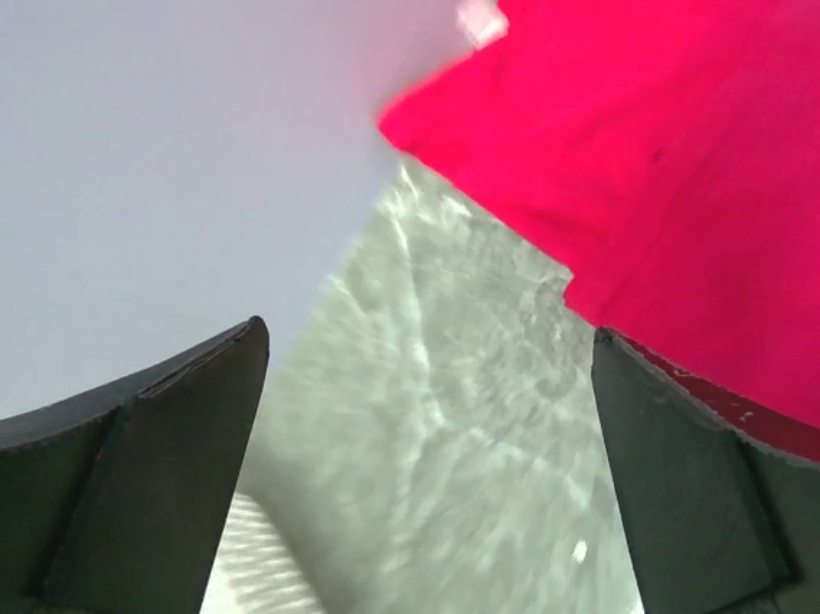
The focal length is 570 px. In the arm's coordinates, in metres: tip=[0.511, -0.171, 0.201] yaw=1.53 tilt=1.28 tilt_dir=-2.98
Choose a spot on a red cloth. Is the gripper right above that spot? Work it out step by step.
Red cloth: at (685, 120)
Going straight down, the gripper lands at: (633, 406)
Gap right in the picture: about 0.047 m
Gap up in the picture: about 0.155 m
Picture right, in the arm's axes = (cos(yaw), sin(yaw)) = (cos(1.53), sin(1.53)) = (0.041, 0.999)
Picture up, in the arm's axes = (-sin(yaw), cos(yaw)) = (-0.999, 0.041)
Move = gap right * picture right + gap up * picture up = 0.047 * (0.041, 0.999) + 0.155 * (-0.999, 0.041) = (-0.153, 0.053) m
Goal = tip + move = (0.511, -0.171) + (-0.153, 0.053) = (0.358, -0.118) m
Distance to move = sqrt((-0.153)^2 + 0.053^2) = 0.162 m
Lined up (within 0.02 m)? 0.162 >= 0.02, so no
